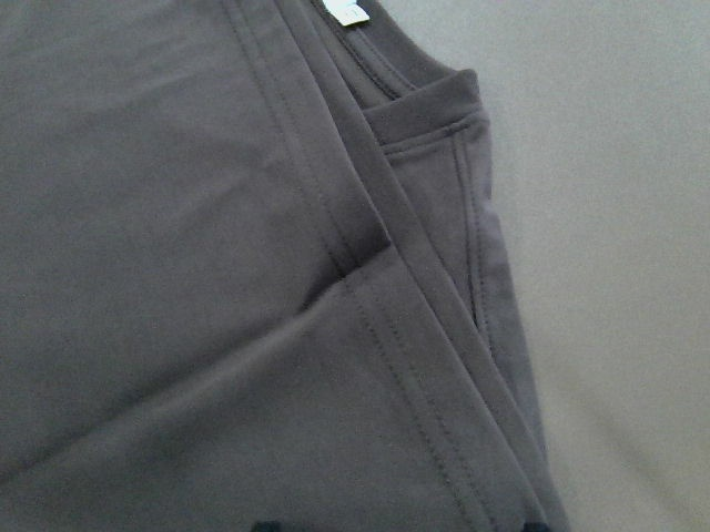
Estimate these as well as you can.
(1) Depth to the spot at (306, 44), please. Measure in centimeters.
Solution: 20.4 cm
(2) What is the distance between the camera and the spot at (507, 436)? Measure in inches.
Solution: 6.2 in
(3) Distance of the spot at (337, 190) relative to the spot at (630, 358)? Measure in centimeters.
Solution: 11.1 cm
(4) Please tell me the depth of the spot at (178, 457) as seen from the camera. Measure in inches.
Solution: 6.3 in
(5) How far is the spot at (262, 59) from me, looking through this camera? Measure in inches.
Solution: 8.0 in
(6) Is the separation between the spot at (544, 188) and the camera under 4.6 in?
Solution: no
